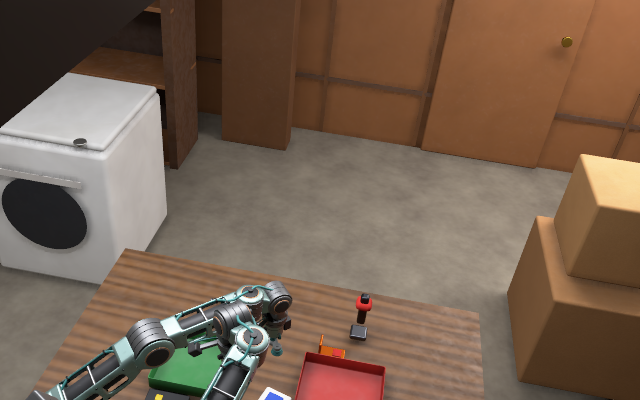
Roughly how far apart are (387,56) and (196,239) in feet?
6.33

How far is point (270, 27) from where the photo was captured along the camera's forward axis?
4075 millimetres

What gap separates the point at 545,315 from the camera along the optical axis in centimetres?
280.4

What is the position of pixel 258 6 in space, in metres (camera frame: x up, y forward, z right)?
(1.261, 4.006, -0.401)

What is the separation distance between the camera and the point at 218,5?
4441 millimetres

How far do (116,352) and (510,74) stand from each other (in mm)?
3655

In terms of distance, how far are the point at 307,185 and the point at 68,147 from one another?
180.4 centimetres

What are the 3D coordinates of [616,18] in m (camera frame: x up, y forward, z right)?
(1.197, 4.054, 1.956)

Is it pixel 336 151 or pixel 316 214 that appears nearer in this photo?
pixel 316 214

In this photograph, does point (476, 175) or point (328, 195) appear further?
point (476, 175)

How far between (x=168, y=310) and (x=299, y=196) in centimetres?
205.2

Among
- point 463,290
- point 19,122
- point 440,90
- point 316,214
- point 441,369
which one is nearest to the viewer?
point 441,369

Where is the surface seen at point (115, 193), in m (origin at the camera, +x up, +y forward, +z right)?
(0.032, 2.996, -0.997)

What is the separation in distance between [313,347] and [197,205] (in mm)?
2064

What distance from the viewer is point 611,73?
4266 mm

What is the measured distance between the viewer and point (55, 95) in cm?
313.3

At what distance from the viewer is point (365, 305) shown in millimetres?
2061

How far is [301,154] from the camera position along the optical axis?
4598mm

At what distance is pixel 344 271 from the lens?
11.820ft

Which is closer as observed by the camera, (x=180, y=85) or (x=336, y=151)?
(x=180, y=85)

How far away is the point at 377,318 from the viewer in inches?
89.02

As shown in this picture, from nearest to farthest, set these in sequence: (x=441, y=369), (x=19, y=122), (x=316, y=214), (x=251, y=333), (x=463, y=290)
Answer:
(x=251, y=333) → (x=441, y=369) → (x=19, y=122) → (x=463, y=290) → (x=316, y=214)

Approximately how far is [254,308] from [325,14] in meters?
3.24
